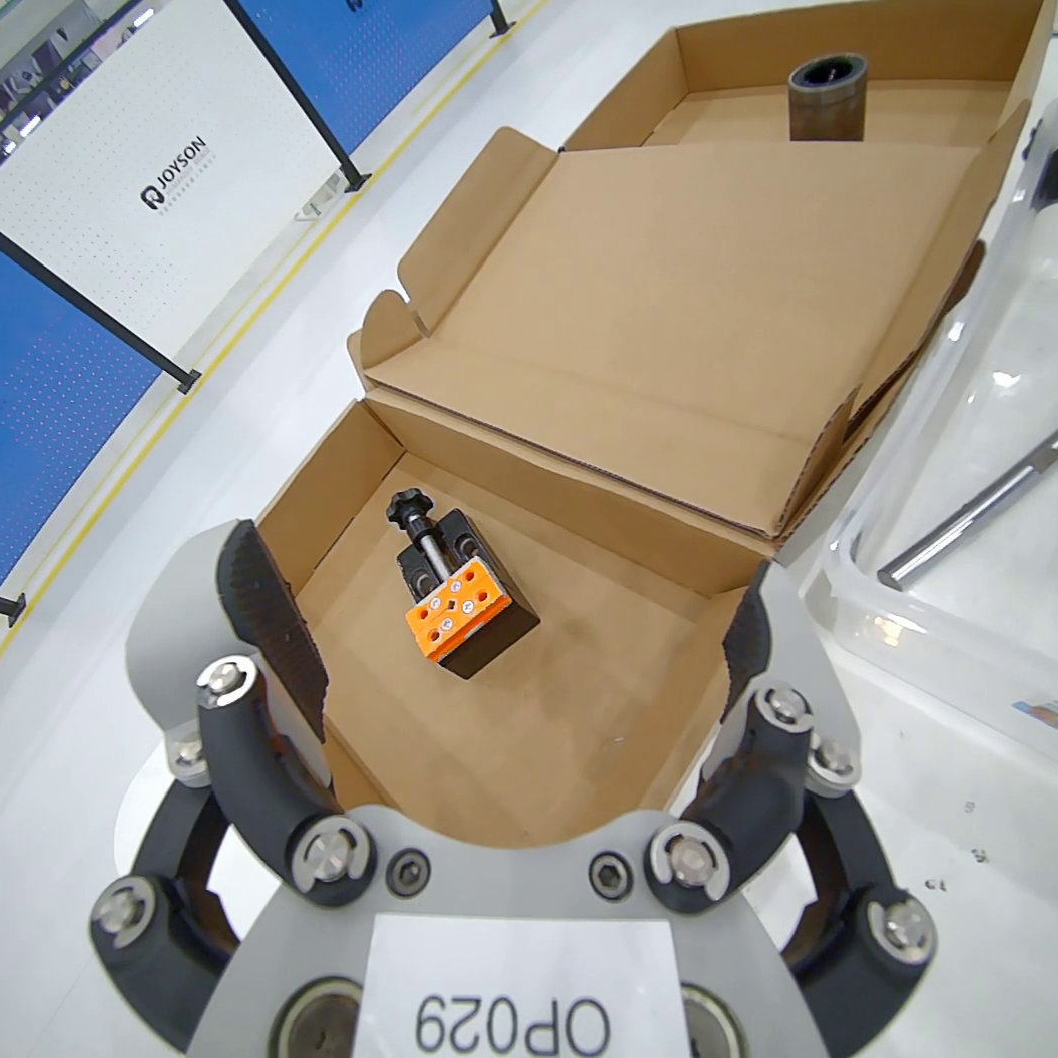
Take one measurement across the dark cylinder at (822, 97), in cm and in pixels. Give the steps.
True span ~ 5.1 cm
Endpoints: (788, 97), (865, 97)
Span in the image = 865 - 788 = 77 px
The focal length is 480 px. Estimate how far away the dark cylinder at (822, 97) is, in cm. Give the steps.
Depth = focal length * true span / span in the image = 480 * 5.1 / 77 = 31.8 cm
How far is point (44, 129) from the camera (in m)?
1.550
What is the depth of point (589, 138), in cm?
42.6
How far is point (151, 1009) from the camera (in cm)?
5.1
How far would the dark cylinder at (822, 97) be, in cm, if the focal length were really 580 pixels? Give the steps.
Depth = focal length * true span / span in the image = 580 * 5.1 / 77 = 38.4 cm
